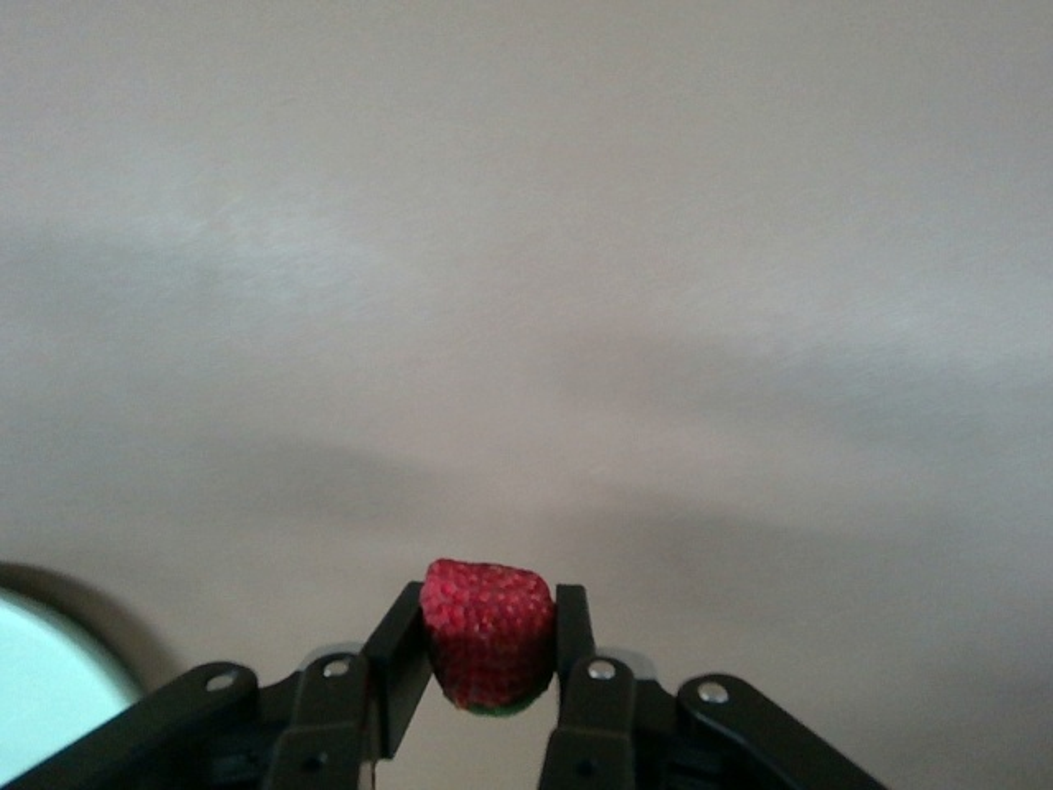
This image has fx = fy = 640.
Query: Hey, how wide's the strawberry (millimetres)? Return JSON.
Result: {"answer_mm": 26}
